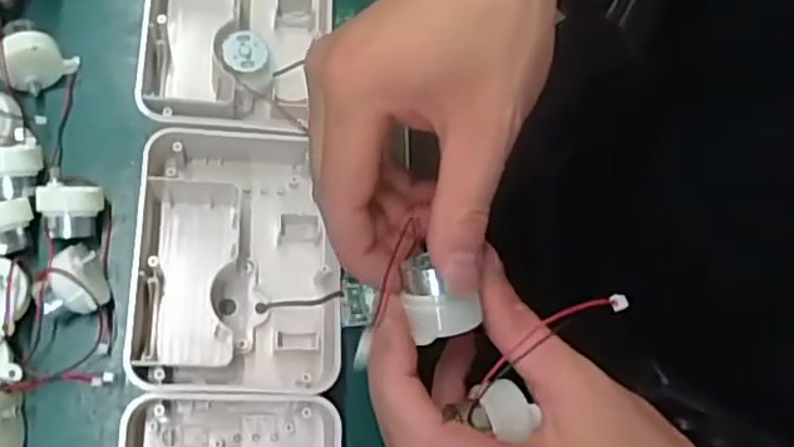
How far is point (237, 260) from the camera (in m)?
0.34
